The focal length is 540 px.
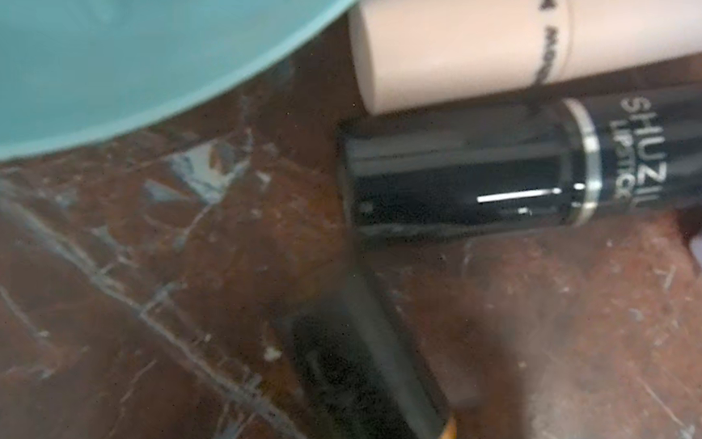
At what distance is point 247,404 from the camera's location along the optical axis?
10.1 centimetres

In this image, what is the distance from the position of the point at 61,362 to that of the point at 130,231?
24mm

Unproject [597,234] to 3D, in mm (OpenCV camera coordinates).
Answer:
(48, 3, 104)

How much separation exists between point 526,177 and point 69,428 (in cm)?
8.7

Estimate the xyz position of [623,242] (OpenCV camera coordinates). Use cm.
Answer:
(5.4, 0.4, 10.5)

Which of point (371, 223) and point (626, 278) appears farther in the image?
point (626, 278)

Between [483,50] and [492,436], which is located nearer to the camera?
[483,50]

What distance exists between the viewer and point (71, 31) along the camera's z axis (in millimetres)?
85

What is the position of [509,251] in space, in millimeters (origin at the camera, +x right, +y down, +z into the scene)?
(30, 5, 102)

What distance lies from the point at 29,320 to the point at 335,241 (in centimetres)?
5.3

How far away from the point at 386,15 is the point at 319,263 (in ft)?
0.137

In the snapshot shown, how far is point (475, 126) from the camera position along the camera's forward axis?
0.272 feet

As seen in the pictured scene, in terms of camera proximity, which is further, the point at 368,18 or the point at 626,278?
the point at 626,278

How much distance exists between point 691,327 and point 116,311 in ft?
0.365

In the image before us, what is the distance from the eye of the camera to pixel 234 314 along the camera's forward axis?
9.8 centimetres

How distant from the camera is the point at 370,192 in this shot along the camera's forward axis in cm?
7.9

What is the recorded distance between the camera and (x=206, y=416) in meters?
0.100

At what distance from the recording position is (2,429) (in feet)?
0.315

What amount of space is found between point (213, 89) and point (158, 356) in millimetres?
48

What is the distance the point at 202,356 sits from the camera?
0.323 ft

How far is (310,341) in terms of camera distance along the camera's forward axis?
84mm
